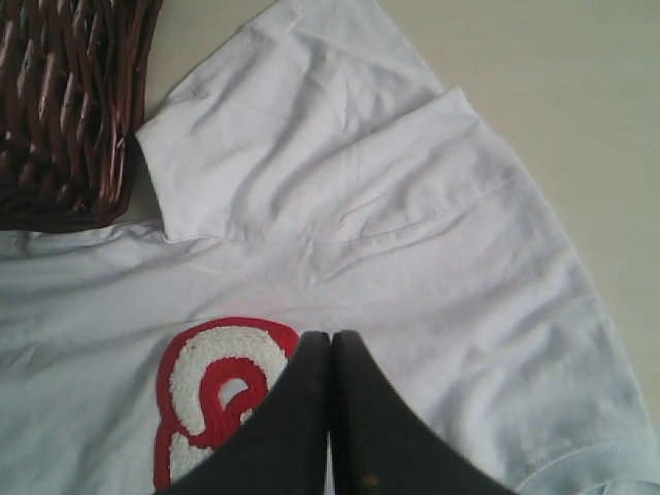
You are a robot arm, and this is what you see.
**Question:** Not the pixel distance, the real one: how far is the point at (505, 404) from the point at (245, 129)?
(1) 4.5 inches (2) 8.6 inches
**Answer:** (2)

**Question:** What distance separates the point at (20, 357) from the camera?
(1) 2.5 inches (2) 12.2 inches (3) 1.2 inches (4) 5.6 inches
**Answer:** (2)

**Question:** closest to cam between the point at (154, 26) and the point at (594, 372)?
(1) the point at (594, 372) (2) the point at (154, 26)
**Answer:** (1)

